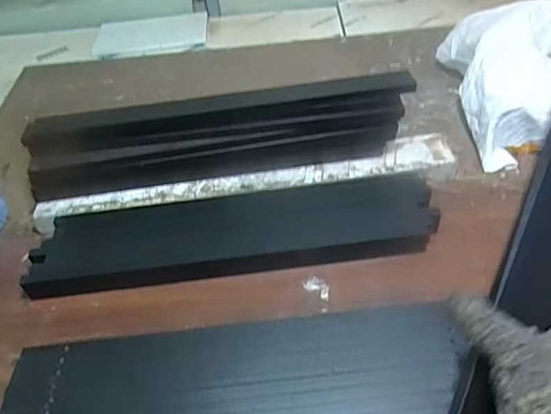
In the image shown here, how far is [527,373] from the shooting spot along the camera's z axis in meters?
0.267

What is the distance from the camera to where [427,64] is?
990mm

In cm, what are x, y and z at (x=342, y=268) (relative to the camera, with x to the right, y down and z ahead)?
(9.3, 8.6, 65.8)

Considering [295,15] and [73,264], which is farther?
[295,15]

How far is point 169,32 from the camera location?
3.812 feet

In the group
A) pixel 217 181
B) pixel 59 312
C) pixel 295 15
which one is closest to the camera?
pixel 59 312

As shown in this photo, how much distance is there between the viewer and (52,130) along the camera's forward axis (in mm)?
667

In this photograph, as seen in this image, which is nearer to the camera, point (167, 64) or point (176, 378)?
point (176, 378)

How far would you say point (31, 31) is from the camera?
3.839ft

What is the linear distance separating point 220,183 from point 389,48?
55.9 centimetres

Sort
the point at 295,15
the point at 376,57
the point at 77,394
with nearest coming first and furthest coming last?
the point at 77,394
the point at 376,57
the point at 295,15

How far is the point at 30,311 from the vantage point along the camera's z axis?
642 mm

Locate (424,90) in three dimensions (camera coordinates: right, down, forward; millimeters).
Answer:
(294, -229, 942)

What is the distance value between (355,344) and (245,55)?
0.745 meters

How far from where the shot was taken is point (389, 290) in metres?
0.624

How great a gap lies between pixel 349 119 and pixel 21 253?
1.781 ft

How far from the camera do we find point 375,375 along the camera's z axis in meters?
0.501

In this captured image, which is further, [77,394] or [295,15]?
[295,15]

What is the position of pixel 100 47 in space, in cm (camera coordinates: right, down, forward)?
(-42.3, -38.5, 113.0)

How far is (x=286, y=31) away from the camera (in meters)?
1.145

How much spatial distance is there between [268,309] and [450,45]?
64.4 cm

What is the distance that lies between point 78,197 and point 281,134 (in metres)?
0.331

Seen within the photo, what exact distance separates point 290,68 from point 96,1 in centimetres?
54.7
